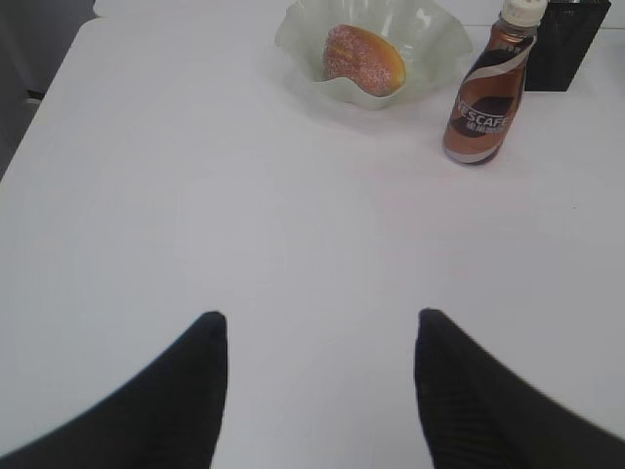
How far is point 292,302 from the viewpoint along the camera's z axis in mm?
388

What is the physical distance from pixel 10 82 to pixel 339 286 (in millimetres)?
1232

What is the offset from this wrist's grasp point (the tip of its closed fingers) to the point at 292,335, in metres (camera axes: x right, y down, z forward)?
(-0.018, 0.058, 0.250)

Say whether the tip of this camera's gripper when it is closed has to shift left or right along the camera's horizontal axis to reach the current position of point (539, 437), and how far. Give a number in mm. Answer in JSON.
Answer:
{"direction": "right", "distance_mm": 30}

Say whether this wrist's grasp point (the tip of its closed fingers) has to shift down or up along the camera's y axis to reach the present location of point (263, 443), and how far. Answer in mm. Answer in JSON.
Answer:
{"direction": "down", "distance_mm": 118}

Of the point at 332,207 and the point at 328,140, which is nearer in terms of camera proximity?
the point at 332,207

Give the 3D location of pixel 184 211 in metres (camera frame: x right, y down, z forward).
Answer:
(-0.119, -0.007, 0.445)

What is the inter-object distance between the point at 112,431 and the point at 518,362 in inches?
13.87

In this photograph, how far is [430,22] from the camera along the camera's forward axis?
59.7 centimetres

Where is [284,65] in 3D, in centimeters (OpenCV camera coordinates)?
(-3.4, -18.7, 58.9)

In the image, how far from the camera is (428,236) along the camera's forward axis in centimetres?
43.3

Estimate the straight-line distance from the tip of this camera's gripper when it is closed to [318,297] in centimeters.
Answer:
27.3

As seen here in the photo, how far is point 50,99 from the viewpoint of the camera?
1.777ft

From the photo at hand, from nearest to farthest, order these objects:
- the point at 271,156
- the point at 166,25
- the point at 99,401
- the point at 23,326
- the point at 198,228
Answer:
the point at 99,401
the point at 23,326
the point at 198,228
the point at 271,156
the point at 166,25

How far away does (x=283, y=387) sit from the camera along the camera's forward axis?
345 mm

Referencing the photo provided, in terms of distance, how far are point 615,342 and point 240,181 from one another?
34.5 centimetres

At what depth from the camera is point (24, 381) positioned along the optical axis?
0.35m

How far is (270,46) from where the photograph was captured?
2.021 feet

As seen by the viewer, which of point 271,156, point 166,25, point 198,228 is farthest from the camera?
point 166,25

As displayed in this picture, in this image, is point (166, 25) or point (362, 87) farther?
point (166, 25)

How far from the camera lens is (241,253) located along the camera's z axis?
16.41 inches

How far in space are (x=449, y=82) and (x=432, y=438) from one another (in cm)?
53.3

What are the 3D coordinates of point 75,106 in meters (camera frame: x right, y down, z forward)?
(-0.261, -0.123, 0.534)

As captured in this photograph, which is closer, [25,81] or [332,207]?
[332,207]

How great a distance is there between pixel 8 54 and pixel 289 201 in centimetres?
117.2

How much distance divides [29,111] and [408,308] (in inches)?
52.34

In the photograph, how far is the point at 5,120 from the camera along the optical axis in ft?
4.04
